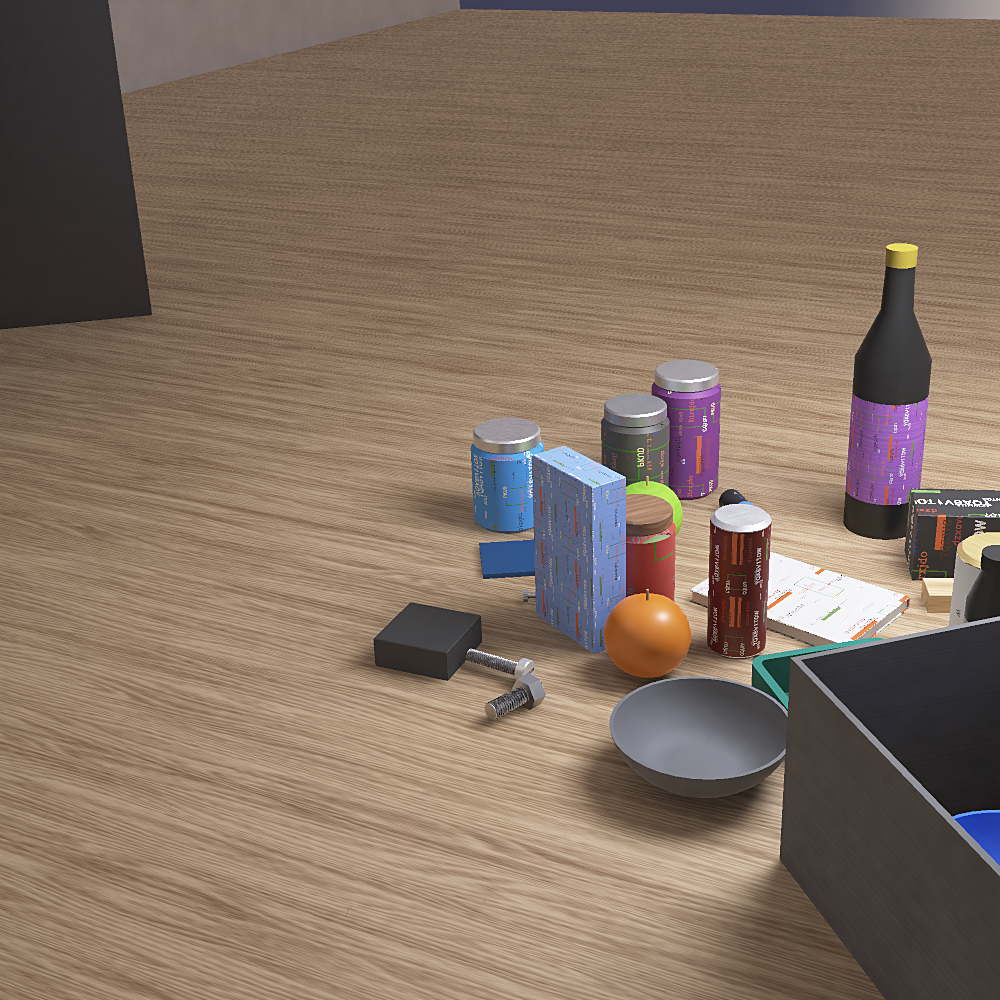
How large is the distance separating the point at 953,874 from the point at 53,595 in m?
0.967

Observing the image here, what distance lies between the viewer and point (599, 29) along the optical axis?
5.374 meters

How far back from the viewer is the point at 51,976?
3.214ft

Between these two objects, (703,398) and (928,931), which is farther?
(703,398)

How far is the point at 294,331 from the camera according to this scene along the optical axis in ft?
7.328

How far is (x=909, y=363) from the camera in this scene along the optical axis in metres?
1.446

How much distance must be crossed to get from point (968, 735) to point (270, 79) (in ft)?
12.916

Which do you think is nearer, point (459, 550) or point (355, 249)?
point (459, 550)

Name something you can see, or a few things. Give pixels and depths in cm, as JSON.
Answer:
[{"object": "book", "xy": [821, 604], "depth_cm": 137.7}]

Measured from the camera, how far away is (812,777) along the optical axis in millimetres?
988

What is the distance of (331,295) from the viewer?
240.1 cm

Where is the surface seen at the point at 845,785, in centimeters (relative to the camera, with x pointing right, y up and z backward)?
(22.3, -18.4, -94.2)

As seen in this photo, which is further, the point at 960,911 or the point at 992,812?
the point at 992,812

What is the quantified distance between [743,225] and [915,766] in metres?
1.808

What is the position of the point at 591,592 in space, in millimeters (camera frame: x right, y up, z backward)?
(82, -83, -1309)

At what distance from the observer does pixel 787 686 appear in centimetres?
125.7

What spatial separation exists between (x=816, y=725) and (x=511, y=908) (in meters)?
0.250

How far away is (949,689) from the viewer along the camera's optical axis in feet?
3.411
